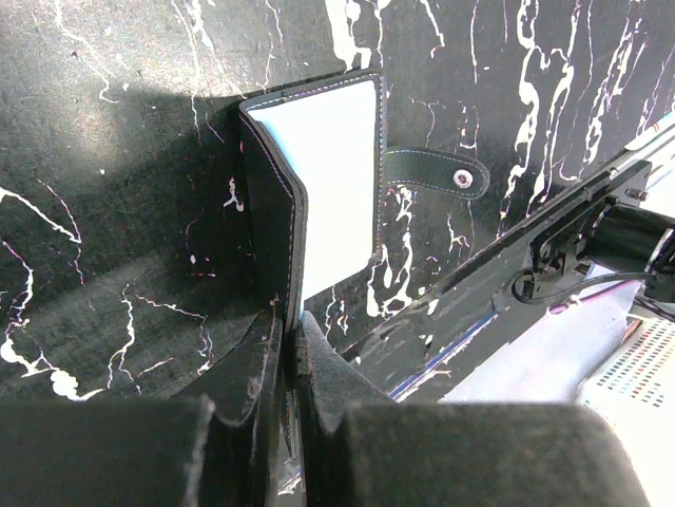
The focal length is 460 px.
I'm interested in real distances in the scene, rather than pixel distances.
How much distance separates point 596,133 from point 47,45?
0.406m

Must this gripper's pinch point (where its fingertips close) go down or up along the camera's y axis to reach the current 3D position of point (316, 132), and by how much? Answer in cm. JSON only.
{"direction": "up", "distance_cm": 7.0}

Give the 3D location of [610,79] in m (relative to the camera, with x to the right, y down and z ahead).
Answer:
(0.211, -0.135, 0.374)

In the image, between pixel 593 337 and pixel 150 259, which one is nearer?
pixel 150 259

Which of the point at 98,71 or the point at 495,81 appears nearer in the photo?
the point at 98,71

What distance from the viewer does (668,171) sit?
1.841 feet

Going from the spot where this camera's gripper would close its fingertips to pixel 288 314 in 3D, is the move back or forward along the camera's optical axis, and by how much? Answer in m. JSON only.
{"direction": "back", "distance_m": 0.022}

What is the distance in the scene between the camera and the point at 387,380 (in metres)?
0.340

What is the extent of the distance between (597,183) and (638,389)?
0.441m

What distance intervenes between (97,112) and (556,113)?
12.23 inches

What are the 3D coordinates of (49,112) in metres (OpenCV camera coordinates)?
(-0.089, -0.043, 0.132)

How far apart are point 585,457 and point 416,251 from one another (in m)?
0.264

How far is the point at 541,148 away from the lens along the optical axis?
0.346 meters

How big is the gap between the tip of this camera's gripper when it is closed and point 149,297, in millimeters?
69

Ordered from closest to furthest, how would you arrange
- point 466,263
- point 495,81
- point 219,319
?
point 219,319 → point 495,81 → point 466,263

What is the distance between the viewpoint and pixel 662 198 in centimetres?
59.2

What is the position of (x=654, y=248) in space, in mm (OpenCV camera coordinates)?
(268, -4, 411)

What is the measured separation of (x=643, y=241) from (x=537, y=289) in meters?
0.095

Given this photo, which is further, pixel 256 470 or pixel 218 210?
pixel 218 210

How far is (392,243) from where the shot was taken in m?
0.275

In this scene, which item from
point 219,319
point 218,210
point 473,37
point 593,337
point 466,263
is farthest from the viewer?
point 593,337

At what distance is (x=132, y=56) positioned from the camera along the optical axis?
0.142m

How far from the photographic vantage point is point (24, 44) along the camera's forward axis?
12.2cm

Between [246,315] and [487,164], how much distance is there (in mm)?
188

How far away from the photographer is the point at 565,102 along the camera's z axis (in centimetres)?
34.2

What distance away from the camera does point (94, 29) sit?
5.20 inches

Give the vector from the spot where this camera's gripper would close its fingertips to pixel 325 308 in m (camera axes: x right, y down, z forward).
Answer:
(0.009, 0.012, 0.109)
